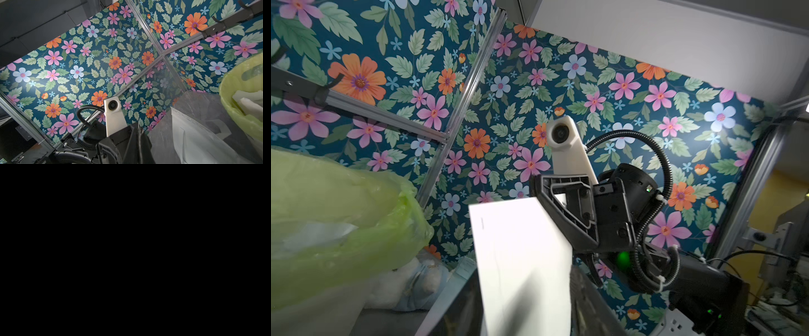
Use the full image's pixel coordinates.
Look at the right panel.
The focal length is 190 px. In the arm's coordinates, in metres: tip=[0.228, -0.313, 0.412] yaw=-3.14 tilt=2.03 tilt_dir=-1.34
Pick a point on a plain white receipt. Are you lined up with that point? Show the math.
Plain white receipt: at (521, 261)
Going straight down, the gripper lands at: (525, 287)
Error right in the image ~ -0.007 m
Error up in the image ~ 0.004 m
Image right, in the arm's axes = (cos(yaw), sin(yaw)) = (cos(-3.14), sin(-3.14)) = (-1.000, -0.002)
Image up, in the arm's axes = (-sin(yaw), cos(yaw)) = (0.002, -1.000)
Move = error right * image right + error up * image up = -0.007 * (-1.000, -0.002) + 0.004 * (0.002, -1.000) = (0.007, -0.004) m
New position = tip + move = (0.228, -0.313) + (0.007, -0.004) = (0.235, -0.317) m
Length of the move = sqrt(0.007**2 + (-0.004)**2) = 0.008 m
Lined up (within 0.02 m)? 0.008 < 0.02, so yes
